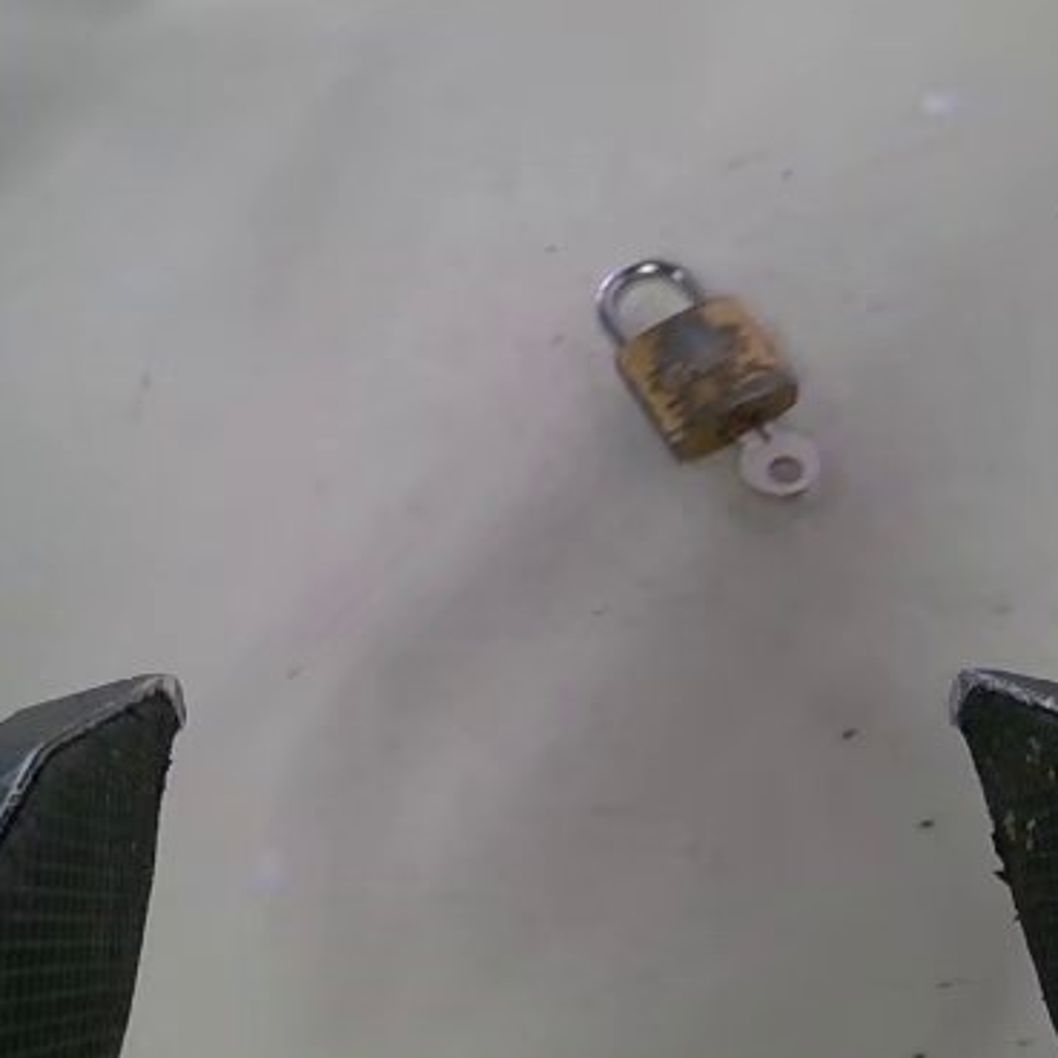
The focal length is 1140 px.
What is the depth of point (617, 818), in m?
0.154
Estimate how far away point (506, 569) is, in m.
0.181
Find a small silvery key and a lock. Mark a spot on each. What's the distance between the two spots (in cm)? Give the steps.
Small silvery key: pixel (775, 463), depth: about 17.5 cm
Lock: pixel (701, 371), depth: about 18.2 cm
Gap in the image plane: about 1.9 cm
Depth gap = 18.2 - 17.5 = 0.7 cm
Distance = sqrt(gap in the image plane^2 + depth gap^2) = sqrt(1.9^2 + 0.7^2) = 2.0 cm
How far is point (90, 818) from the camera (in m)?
0.079
